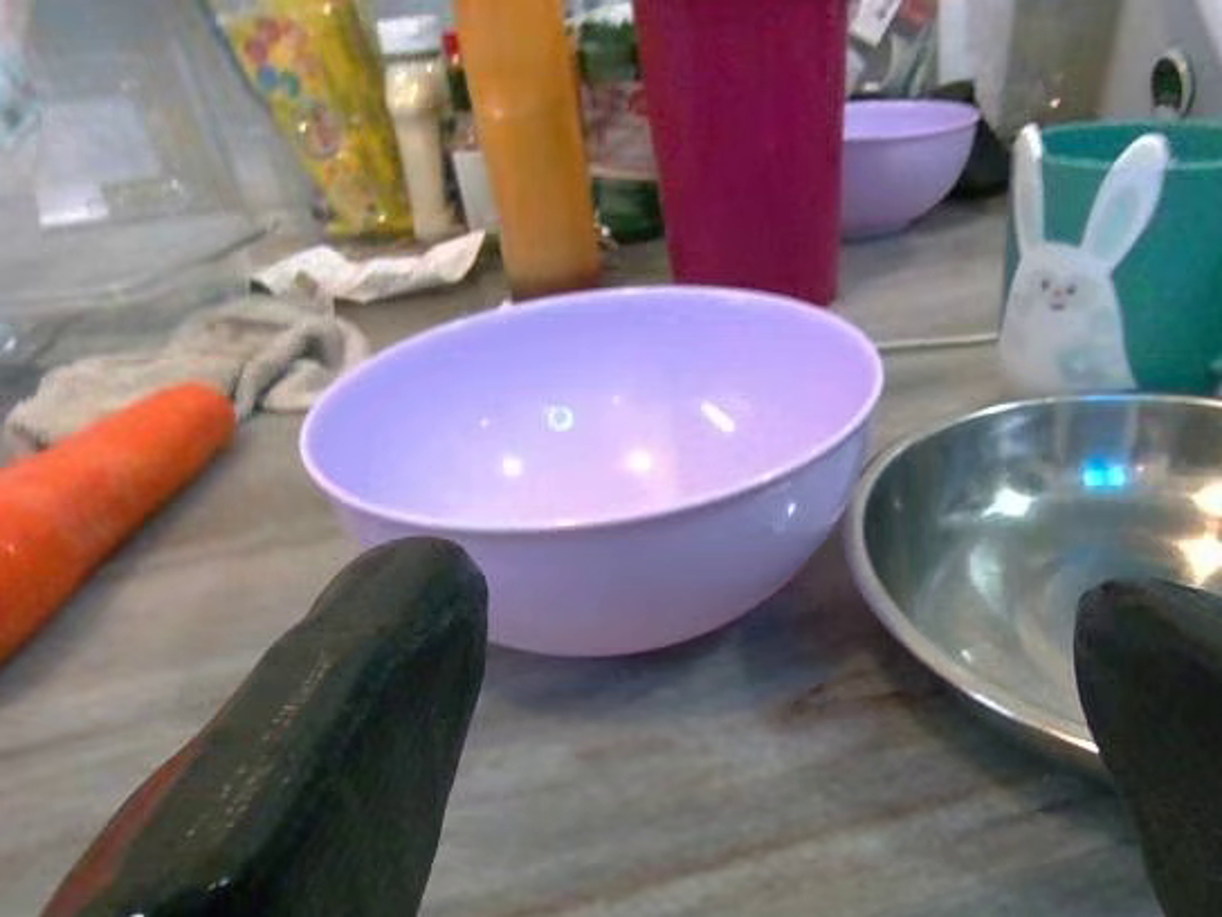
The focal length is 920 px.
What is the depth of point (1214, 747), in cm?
7.7
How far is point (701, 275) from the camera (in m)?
0.44
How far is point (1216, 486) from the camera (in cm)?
25.0
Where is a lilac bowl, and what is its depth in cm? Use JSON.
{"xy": [596, 461], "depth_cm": 27.2}
